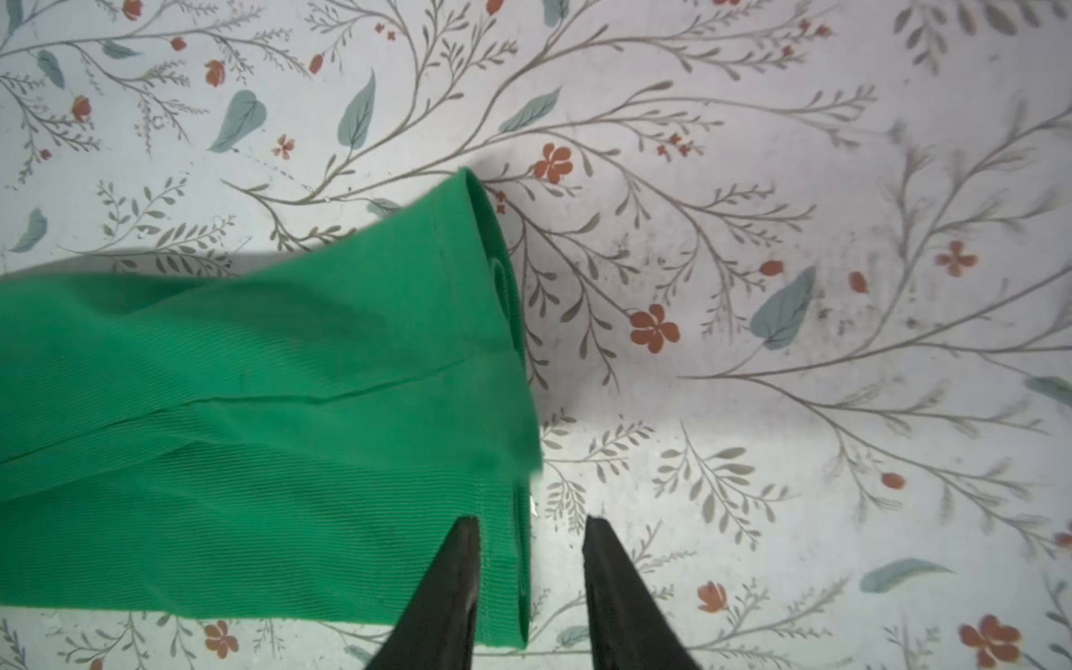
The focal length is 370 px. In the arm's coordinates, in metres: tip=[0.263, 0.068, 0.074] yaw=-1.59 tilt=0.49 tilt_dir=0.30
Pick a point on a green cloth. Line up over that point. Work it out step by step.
Green cloth: pixel (258, 434)
Where the gripper would land: (554, 453)
Offset right in the image ≈ -0.132 m
Offset up in the image ≈ 0.005 m
Image right, in the arm's axes = (cos(yaw), sin(yaw)) = (cos(-1.59), sin(-1.59)) = (-0.019, -1.000)
Image up, in the arm's axes = (-sin(yaw), cos(yaw)) = (1.000, -0.019)
Move = offset right * image right + offset up * image up = -0.132 * (-0.019, -1.000) + 0.005 * (1.000, -0.019) = (0.008, 0.132) m
Goal = tip + move = (0.263, 0.068) + (0.008, 0.132) = (0.271, 0.200) m
Distance to move = sqrt(0.008^2 + 0.132^2) = 0.132 m
Lined up already (within 0.02 m)? 0.132 >= 0.02, so no
